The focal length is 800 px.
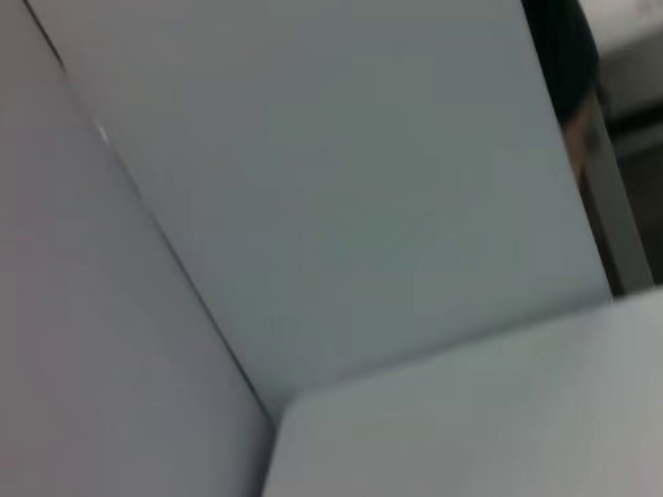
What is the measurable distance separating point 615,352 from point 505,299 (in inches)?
4.73

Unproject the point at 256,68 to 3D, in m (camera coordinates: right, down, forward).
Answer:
(-0.065, -0.154, 0.690)

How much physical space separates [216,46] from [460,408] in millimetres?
393

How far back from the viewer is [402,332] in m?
0.821

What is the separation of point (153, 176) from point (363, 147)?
0.196 m

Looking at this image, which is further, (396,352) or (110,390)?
(396,352)

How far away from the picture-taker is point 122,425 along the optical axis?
1.956 feet

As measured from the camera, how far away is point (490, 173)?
733 millimetres

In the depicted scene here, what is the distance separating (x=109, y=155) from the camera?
2.333 feet

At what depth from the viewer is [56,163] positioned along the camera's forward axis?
625 mm

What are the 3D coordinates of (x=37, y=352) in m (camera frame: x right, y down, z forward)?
(-0.193, 0.068, 0.531)

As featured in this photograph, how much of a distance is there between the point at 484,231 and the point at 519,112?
0.120m

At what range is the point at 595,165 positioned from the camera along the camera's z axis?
158.5 cm

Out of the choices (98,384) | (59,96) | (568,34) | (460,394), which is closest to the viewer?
(98,384)

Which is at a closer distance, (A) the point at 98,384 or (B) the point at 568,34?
(A) the point at 98,384

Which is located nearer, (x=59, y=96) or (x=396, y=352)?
(x=59, y=96)

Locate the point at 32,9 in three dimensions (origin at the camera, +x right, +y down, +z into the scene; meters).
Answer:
(-0.247, -0.197, 0.671)

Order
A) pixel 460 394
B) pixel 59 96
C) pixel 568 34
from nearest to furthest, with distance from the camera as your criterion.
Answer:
pixel 59 96, pixel 460 394, pixel 568 34

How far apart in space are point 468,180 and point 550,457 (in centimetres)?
25.4

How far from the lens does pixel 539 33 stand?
1.333 metres

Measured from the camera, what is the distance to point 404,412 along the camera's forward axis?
2.548ft

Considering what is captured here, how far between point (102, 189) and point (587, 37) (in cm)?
100.5

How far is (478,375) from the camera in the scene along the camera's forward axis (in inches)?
30.53
